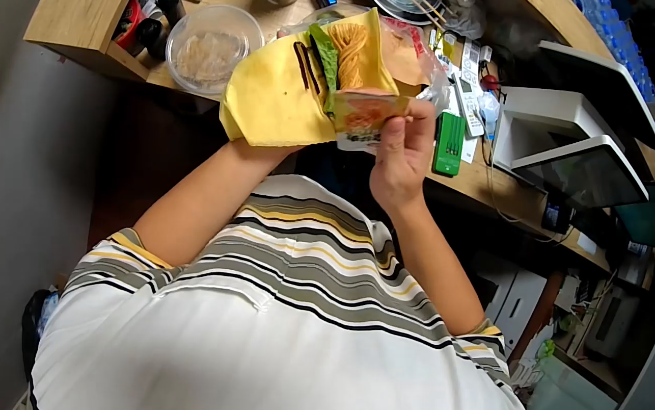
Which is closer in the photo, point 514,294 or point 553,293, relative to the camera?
point 553,293

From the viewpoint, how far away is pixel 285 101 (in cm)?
30.0

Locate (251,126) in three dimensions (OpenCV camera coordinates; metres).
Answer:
(-0.074, -0.078, 0.296)

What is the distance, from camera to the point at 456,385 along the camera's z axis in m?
0.192

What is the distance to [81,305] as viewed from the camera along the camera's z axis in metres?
0.193

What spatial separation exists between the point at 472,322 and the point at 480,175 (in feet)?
1.509

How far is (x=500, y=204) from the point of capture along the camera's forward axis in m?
0.754

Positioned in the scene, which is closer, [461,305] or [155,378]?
[155,378]

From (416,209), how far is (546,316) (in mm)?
1560

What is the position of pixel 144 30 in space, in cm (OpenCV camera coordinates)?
(-28.8, -28.7, 38.6)

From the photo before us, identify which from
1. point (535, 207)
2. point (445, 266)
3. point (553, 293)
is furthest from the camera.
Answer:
point (553, 293)

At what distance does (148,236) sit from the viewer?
1.056 feet

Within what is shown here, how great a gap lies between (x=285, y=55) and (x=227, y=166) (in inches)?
5.25

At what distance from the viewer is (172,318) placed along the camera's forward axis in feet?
0.636

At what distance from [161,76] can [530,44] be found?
2.722ft

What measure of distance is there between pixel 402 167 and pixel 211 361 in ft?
0.720

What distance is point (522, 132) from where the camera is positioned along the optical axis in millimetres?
667

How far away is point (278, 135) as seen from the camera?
304 mm

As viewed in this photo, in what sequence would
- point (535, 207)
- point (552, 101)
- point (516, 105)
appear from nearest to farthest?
point (552, 101) < point (516, 105) < point (535, 207)

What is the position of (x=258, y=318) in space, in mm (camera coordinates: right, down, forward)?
(-47, 79, 205)

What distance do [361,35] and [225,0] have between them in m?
0.383

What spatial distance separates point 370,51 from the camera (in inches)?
12.57

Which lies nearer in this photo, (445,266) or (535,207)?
(445,266)
